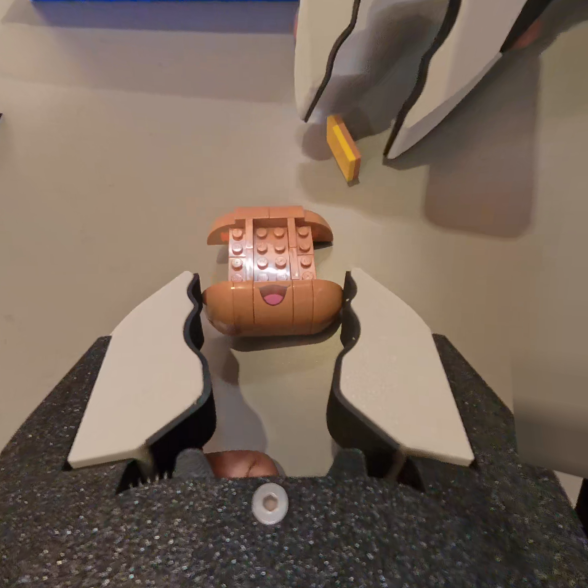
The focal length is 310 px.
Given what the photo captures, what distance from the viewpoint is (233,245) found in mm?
135

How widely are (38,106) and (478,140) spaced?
30.2cm

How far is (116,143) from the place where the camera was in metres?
0.20

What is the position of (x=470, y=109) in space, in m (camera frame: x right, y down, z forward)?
(0.095, -0.101, 0.175)

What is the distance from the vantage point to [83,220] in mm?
183

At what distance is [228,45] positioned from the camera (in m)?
0.21

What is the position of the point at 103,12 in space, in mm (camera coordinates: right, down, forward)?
(-161, -237, 247)

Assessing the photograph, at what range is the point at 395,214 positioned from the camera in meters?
0.16

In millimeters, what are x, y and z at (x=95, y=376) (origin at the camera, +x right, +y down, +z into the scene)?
(-50, 21, 74)

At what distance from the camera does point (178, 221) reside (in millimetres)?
175

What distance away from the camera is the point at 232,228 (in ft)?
0.46

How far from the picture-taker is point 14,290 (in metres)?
0.17

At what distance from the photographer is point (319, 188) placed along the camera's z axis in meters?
0.17

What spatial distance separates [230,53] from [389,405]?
0.25 metres

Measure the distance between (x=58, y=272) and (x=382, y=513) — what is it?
0.670 ft

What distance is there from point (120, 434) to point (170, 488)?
19mm

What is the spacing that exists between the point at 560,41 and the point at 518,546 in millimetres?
249

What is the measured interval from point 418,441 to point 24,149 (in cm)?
29.6
